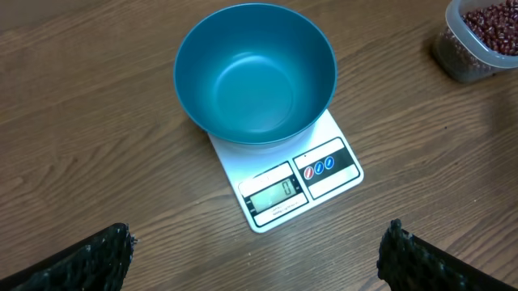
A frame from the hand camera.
### Specify the displacement of the fingertips to the blue bowl at (256, 72), resolved along the gripper's left-right, up-down and forward-back axes. Report lengths in inches.
0 to the left / 0 up / 11 forward

### how far forward along the gripper's pointing direction is the white scale at (288, 174) relative to the finger tips
Report lengths in inches. Leave out the unit.
8

### Where does the display at (279, 191) sit laterally compared with the fingertips? Report lengths in inches.
1 to the right

### how far till the fingertips are even with the display at (279, 191)
Report lengths in inches. Leave out the unit.
7

### So is the white scale at (288, 174) left of the fingers, or right of them?
right

